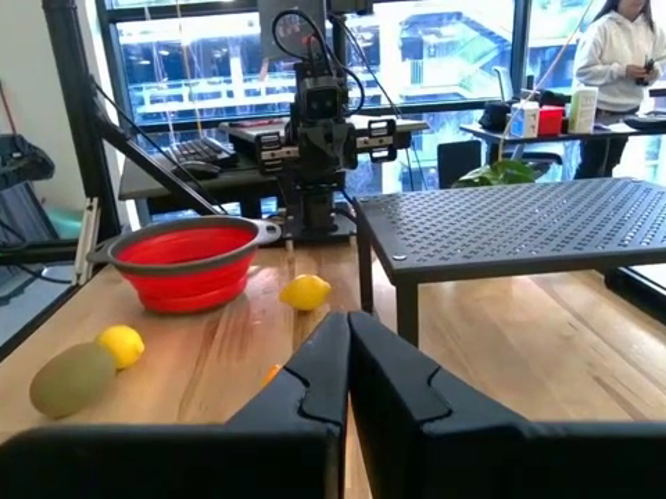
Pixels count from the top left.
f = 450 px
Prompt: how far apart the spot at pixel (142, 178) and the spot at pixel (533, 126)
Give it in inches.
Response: 84.3 inches

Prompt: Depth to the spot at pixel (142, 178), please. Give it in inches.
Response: 37.0 inches

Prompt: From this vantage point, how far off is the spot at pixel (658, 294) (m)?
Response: 0.516 meters

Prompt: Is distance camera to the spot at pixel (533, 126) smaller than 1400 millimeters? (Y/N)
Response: N

